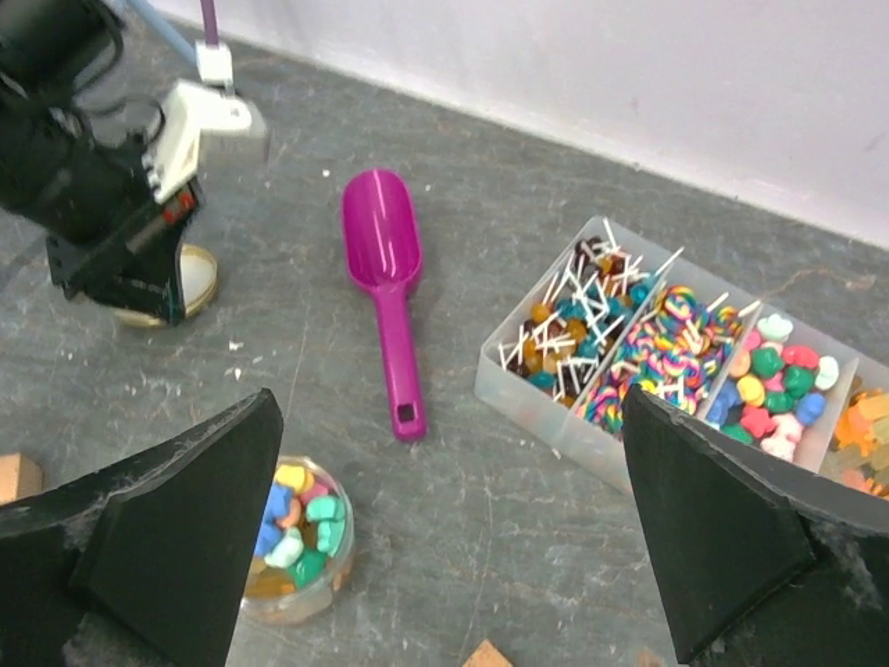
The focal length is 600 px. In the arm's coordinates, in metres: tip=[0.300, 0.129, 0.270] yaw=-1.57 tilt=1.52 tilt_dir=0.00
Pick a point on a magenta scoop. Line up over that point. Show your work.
Magenta scoop: pixel (379, 228)
Where the gripper would land: (424, 620)
Offset right in the picture ≈ -0.046 m
Offset up in the picture ≈ 0.273 m
Picture right, in the arm's axes = (cos(yaw), sin(yaw)) = (cos(-1.57), sin(-1.57)) = (0.001, -1.000)
Picture up, in the arm's axes = (-sin(yaw), cos(yaw)) = (1.000, 0.001)
Move = offset right × picture right + offset up × picture up = -0.046 × (0.001, -1.000) + 0.273 × (1.000, 0.001) = (0.273, 0.046) m
New position = tip + move = (0.300, 0.129) + (0.273, 0.046) = (0.573, 0.175) m
Distance to move = √(0.273² + 0.046²) = 0.277 m
Lined up already (within 0.02 m)? 0.277 ≥ 0.02, so no
